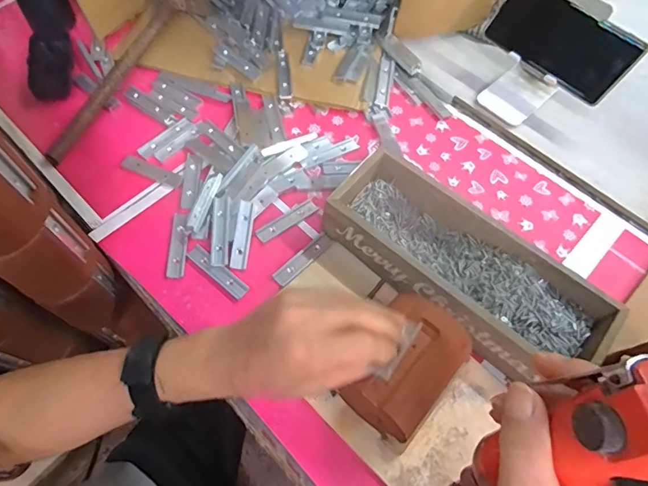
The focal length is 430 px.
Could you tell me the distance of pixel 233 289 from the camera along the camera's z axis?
45.6cm

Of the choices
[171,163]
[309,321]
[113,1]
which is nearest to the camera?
[309,321]

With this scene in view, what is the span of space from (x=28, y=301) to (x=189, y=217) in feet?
0.58

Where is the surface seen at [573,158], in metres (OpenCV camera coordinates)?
(0.314, -0.107, 0.583)

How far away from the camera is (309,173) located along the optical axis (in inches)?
20.86

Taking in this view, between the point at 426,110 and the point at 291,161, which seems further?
the point at 426,110

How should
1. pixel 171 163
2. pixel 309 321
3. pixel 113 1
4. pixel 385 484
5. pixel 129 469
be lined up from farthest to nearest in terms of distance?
pixel 113 1, pixel 171 163, pixel 129 469, pixel 385 484, pixel 309 321

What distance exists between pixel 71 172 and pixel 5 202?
8.80 inches

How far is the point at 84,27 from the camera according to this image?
2.078 feet

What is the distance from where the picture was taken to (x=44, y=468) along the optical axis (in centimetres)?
60.6

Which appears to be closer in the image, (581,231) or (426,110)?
(581,231)

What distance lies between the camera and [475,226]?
47.0 centimetres

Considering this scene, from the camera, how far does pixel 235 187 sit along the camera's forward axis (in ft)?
1.61

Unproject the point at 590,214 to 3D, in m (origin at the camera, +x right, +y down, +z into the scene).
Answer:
(0.316, -0.035, 0.551)

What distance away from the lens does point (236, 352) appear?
29.2 centimetres

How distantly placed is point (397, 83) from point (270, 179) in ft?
0.80

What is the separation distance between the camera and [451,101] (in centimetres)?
60.9

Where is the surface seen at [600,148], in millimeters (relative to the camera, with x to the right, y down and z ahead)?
(349, -121, 587)

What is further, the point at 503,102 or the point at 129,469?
the point at 503,102

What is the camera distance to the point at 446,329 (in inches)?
14.53

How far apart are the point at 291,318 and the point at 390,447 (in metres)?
0.20

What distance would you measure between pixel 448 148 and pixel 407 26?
0.651 feet

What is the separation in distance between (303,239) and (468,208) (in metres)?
0.18
